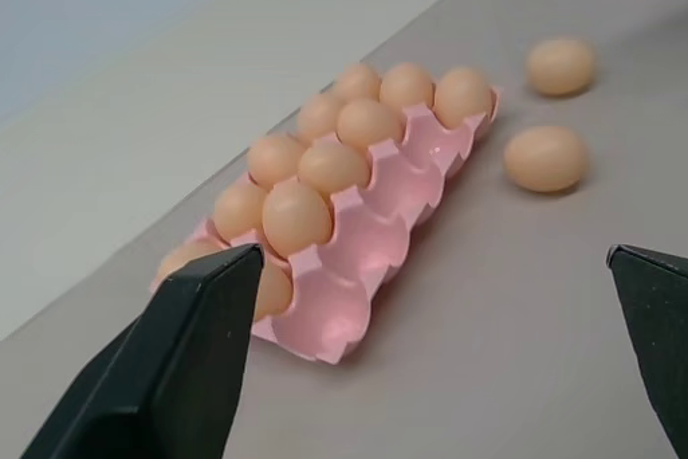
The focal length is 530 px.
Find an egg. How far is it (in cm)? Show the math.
Position in the image: (545, 159)
Endpoints: (504, 163), (588, 154)
Span in pixels = √((588 − 504)² + (163 − 154)²) = 84 px
Real span ≈ 4.5 cm
Depth = focal length × real span ÷ span in pixels = 530 × 4.5 ÷ 84 = 28.4 cm
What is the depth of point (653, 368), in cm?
8.9
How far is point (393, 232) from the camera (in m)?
0.284
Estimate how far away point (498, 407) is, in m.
0.224
